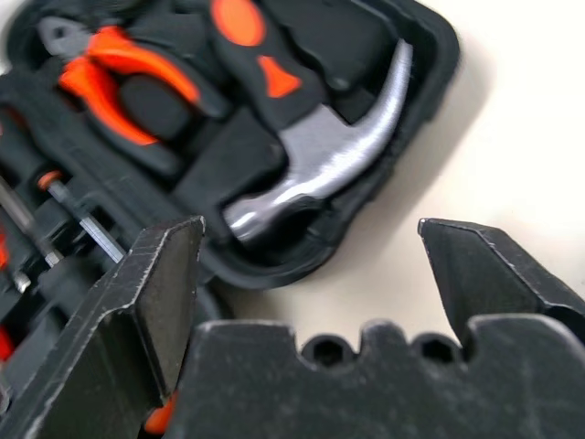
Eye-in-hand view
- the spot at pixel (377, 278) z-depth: 14.3 cm.
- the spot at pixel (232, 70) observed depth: 17.2 cm.
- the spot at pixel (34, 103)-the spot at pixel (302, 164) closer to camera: The spot at pixel (302, 164).
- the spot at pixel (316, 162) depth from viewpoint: 15.4 cm.
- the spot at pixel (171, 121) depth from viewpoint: 17.6 cm.
